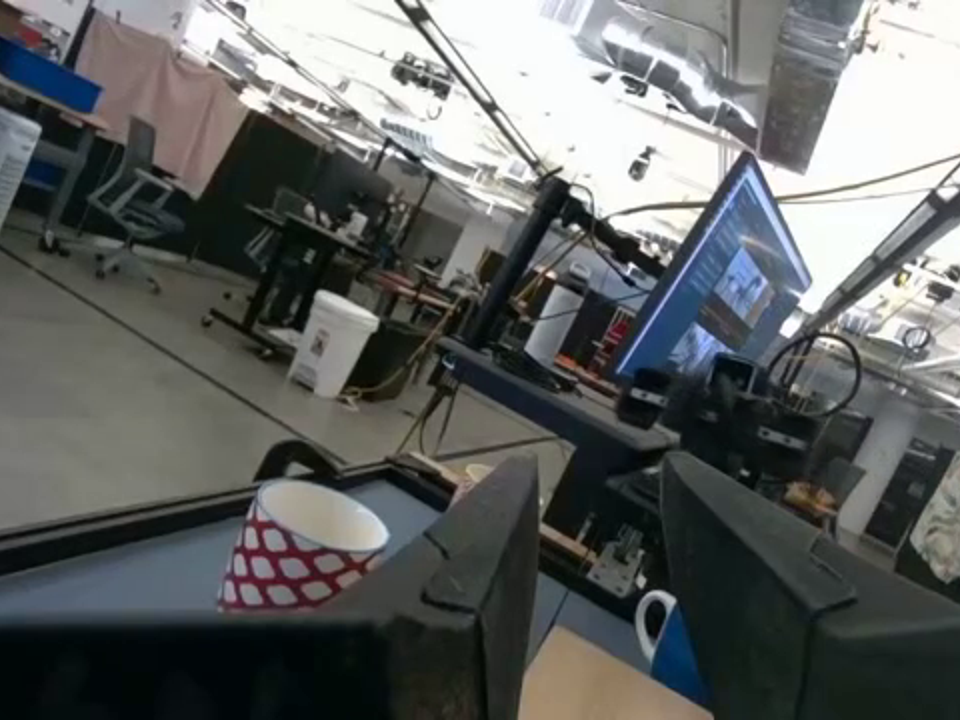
With 400 mm more along my pointing direction, would I still be short of the red-patterned mug @ column 309, row 545? Return a boolean.

false

Determine the left-right offset of the red-patterned mug @ column 309, row 545 from the fingertips.

left 140 mm

Do the fingers need to come up or go down in the wrist cam's view to aim at the red-patterned mug @ column 309, row 545?

down

